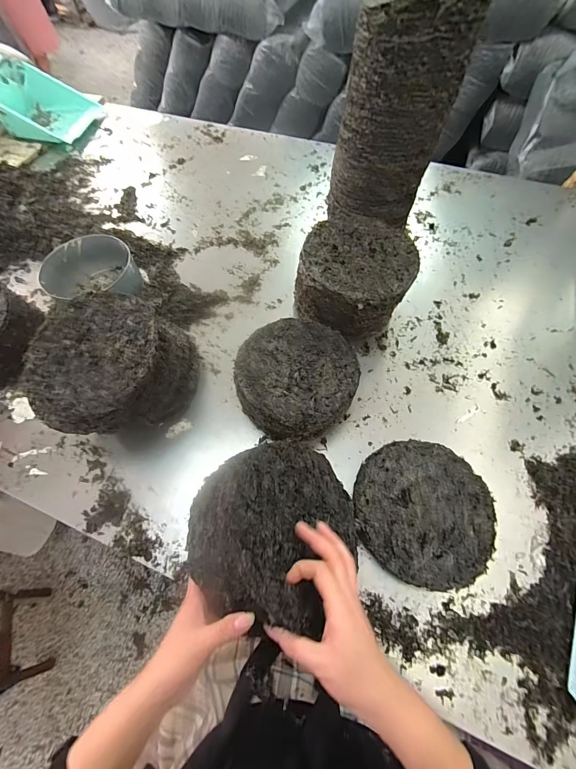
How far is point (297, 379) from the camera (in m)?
0.55
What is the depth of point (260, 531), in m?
0.36
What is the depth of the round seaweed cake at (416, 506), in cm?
50.4
